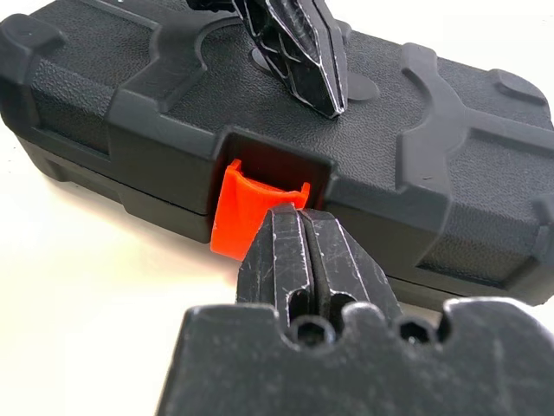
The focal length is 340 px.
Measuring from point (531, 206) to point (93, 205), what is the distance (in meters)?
0.179

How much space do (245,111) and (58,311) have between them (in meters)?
0.104

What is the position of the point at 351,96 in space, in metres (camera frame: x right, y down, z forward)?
(0.031, -0.044, 0.137)

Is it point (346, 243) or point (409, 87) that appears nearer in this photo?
point (346, 243)

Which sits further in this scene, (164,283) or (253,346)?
(164,283)

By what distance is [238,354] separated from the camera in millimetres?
44

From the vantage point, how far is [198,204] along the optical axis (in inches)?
4.92

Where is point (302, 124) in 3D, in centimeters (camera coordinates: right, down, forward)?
(1.0, -2.8, 11.8)

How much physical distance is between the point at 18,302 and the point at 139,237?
0.051m

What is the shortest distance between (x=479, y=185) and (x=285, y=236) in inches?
3.09

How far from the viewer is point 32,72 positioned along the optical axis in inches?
4.49

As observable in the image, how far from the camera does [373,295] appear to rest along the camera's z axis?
0.199ft

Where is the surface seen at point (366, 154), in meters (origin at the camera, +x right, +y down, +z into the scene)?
(0.031, -0.017, 0.114)

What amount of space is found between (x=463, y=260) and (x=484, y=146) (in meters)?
0.048

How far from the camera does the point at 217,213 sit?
0.391ft

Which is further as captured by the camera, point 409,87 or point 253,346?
point 409,87

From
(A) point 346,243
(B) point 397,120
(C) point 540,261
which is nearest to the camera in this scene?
(A) point 346,243

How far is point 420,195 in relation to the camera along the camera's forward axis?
0.105 metres

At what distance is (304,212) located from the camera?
0.097 meters

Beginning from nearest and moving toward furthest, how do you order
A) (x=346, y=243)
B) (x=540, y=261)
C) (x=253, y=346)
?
(x=253, y=346)
(x=346, y=243)
(x=540, y=261)

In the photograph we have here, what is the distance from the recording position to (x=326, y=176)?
108 millimetres

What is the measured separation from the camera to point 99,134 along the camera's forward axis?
118mm

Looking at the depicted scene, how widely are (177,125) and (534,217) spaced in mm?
118
